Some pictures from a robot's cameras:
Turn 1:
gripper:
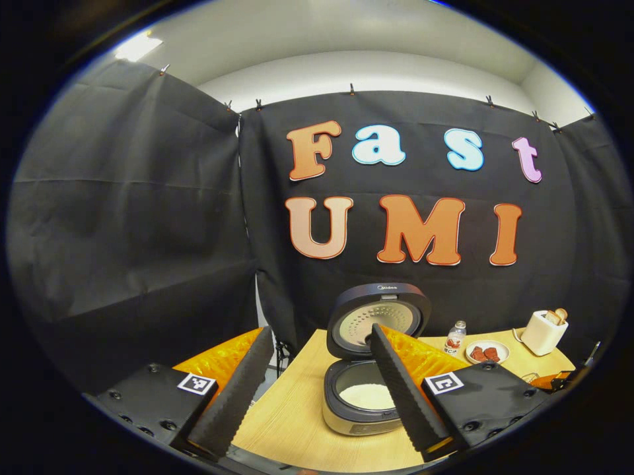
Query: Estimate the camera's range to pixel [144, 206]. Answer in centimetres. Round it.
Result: Estimated at 48 cm.
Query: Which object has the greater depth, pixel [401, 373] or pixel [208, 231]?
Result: Pixel [208, 231] is the more distant one.
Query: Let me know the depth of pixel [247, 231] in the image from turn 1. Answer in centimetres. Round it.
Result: Its depth is about 97 cm.
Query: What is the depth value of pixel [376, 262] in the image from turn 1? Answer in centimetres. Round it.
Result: About 79 cm.
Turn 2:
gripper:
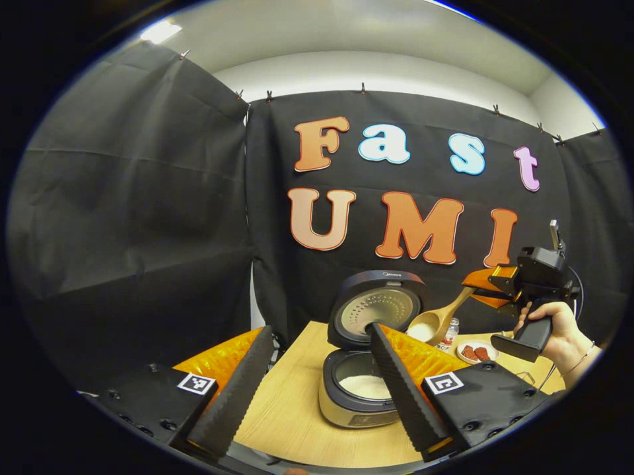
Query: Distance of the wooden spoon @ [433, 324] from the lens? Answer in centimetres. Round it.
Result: Somewhere near 29 cm.
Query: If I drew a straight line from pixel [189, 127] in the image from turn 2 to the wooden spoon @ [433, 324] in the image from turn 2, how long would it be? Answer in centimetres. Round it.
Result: Close to 97 cm.
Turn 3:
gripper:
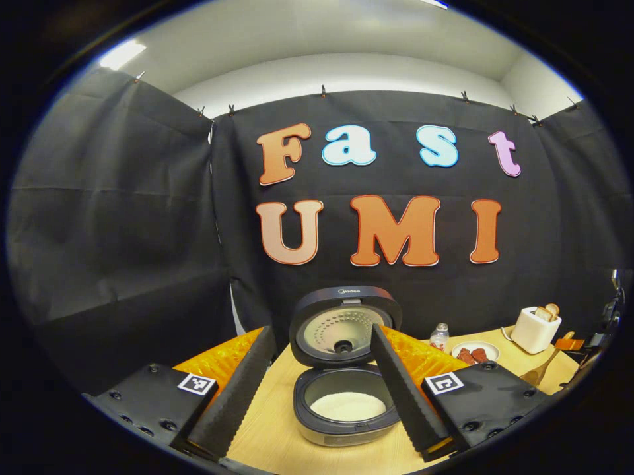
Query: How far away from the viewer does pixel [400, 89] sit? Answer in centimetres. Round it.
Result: 72 cm from the camera.
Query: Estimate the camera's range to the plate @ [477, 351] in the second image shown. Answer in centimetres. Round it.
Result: It's roughly 50 cm from the lens.
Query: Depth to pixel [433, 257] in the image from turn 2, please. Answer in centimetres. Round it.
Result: Estimated at 75 cm.
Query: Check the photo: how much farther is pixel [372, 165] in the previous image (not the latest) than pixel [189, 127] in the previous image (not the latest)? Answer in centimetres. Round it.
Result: Depth difference is 21 cm.
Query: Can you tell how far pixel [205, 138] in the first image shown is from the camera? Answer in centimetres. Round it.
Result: Depth: 72 cm.
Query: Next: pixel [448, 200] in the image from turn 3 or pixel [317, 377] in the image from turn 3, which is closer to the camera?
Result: Pixel [317, 377] in the image from turn 3.
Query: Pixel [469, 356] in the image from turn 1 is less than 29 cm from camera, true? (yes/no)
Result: no
